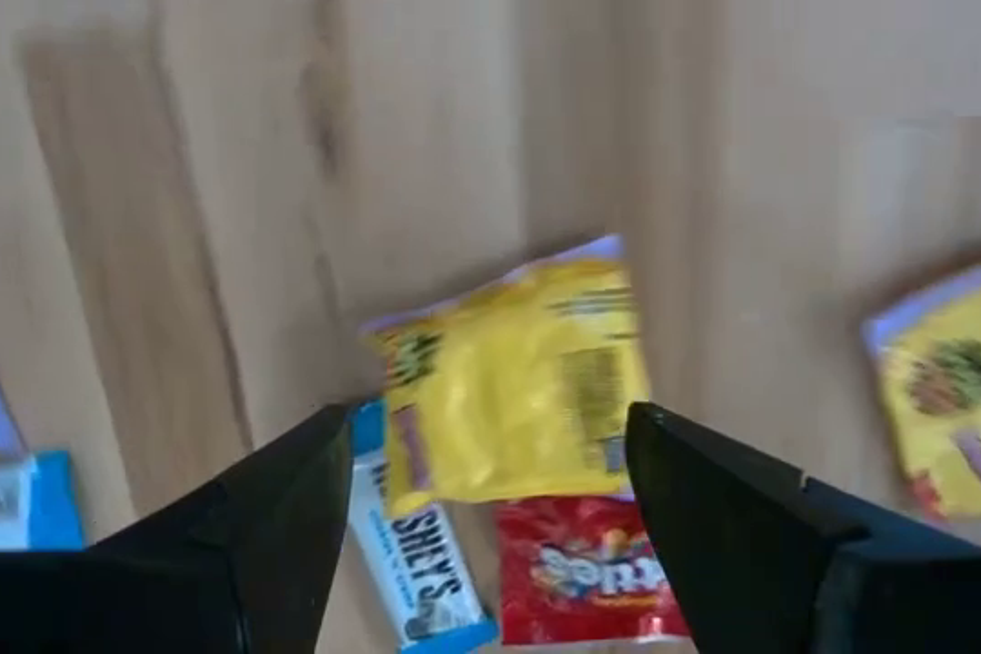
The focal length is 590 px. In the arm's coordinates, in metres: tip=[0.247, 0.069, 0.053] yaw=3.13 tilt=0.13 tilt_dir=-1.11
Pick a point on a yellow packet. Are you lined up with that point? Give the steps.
Yellow packet: at (518, 378)
Where the gripper would land: (495, 361)
Offset right in the image ≈ 0.006 m
Offset up in the image ≈ -0.005 m
Image right, in the arm's axes = (cos(yaw), sin(yaw)) = (cos(3.13), sin(3.13)) = (-1.000, 0.012)
Image up, in the arm's axes = (-sin(yaw), cos(yaw)) = (-0.012, -1.000)
Move = offset right × image right + offset up × image up = 0.006 × (-1.000, 0.012) + (-0.005) × (-0.012, -1.000) = (-0.006, 0.005) m
Goal = tip + move = (0.247, 0.069) + (-0.006, 0.005) = (0.241, 0.074) m
Distance to move = √((-0.006)² + 0.005²) = 0.008 m
Lined up (within 0.02 m)? 0.008 < 0.02, so yes
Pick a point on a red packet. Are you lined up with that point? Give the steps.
Red packet: at (591, 567)
Where the gripper would land: (495, 361)
Offset right in the image ≈ 0.031 m
Offset up in the image ≈ -0.069 m
Image right, in the arm's axes = (cos(yaw), sin(yaw)) = (cos(3.13), sin(3.13)) = (-1.000, 0.012)
Image up, in the arm's axes = (-sin(yaw), cos(yaw)) = (-0.012, -1.000)
Move = offset right × image right + offset up × image up = 0.031 × (-1.000, 0.012) + (-0.069) × (-0.012, -1.000) = (-0.030, 0.069) m
Goal = tip + move = (0.247, 0.069) + (-0.030, 0.069) = (0.217, 0.138) m
Distance to move = √((-0.030)² + 0.069²) = 0.075 m
Lined up (within 0.02 m)? 0.075 ≥ 0.02, so no
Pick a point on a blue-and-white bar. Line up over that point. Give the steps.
Blue-and-white bar: at (416, 554)
Where the gripper would land: (495, 361)
Offset right in the image ≈ -0.022 m
Offset up in the image ≈ -0.069 m
Image right, in the arm's axes = (cos(yaw), sin(yaw)) = (cos(3.13), sin(3.13)) = (-1.000, 0.012)
Image up, in the arm's axes = (-sin(yaw), cos(yaw)) = (-0.012, -1.000)
Move = offset right × image right + offset up × image up = -0.022 × (-1.000, 0.012) + (-0.069) × (-0.012, -1.000) = (0.023, 0.069) m
Goal = tip + move = (0.247, 0.069) + (0.023, 0.069) = (0.270, 0.138) m
Distance to move = √(0.023² + 0.069²) = 0.073 m
Lined up before moving (within 0.02 m)? 0.073 ≥ 0.02, so no
